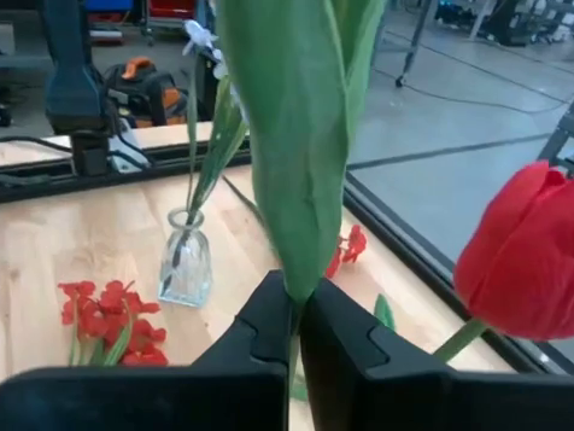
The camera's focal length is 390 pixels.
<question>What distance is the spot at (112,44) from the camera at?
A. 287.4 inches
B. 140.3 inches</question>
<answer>B.</answer>
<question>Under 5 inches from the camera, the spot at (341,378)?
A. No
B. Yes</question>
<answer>B.</answer>
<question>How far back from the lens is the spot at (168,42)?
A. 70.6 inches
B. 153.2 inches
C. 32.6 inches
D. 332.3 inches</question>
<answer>B.</answer>
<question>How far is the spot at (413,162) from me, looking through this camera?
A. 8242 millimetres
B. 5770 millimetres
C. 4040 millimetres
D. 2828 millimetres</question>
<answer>D.</answer>
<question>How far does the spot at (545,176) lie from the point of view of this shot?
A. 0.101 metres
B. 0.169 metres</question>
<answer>A.</answer>
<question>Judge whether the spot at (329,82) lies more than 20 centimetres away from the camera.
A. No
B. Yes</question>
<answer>A.</answer>
